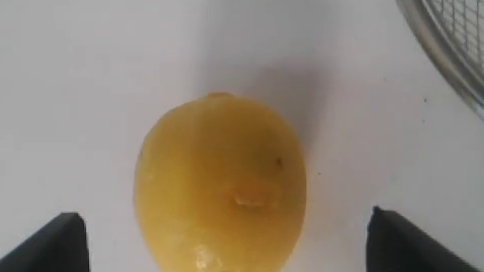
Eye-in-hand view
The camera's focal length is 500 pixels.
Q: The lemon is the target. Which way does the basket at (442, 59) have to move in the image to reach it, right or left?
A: left
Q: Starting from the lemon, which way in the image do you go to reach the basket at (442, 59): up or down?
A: up
